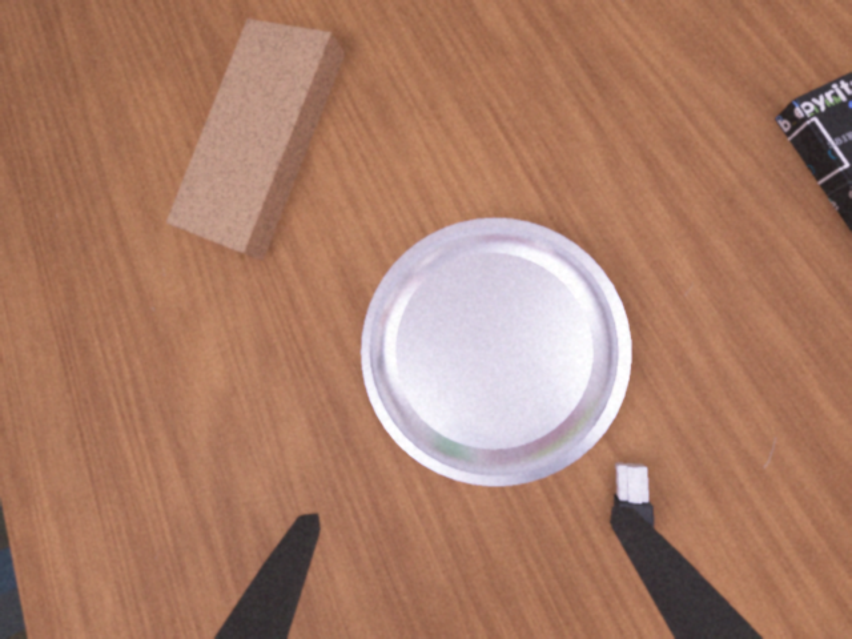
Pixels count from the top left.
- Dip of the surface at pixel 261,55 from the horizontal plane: 0°
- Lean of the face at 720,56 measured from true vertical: 90°
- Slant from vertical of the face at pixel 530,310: 90°
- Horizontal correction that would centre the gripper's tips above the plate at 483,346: 2.2 inches
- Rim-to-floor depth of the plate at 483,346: 0.5 inches
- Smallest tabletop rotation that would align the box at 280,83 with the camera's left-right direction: 68°
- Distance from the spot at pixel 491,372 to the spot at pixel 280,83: 8.6 inches
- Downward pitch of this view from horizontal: 73°
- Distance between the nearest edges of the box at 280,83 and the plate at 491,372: 3.5 inches
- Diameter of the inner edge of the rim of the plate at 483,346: 4.9 inches
